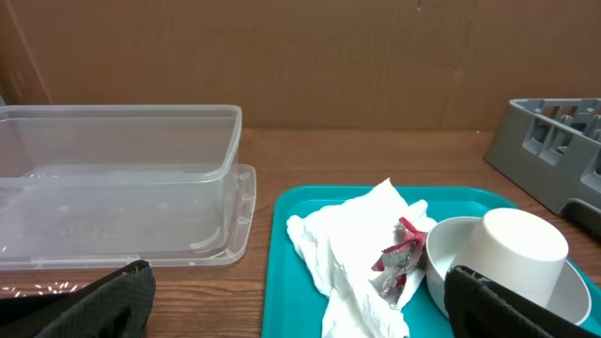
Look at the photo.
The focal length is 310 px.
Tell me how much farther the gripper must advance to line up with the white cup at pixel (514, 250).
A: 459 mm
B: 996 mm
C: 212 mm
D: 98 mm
D

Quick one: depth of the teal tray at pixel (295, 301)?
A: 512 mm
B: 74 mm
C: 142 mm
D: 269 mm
D

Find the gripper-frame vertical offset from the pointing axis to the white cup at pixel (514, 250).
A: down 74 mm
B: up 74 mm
A

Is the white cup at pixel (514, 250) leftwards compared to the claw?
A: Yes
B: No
B

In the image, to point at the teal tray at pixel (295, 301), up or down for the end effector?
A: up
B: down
B

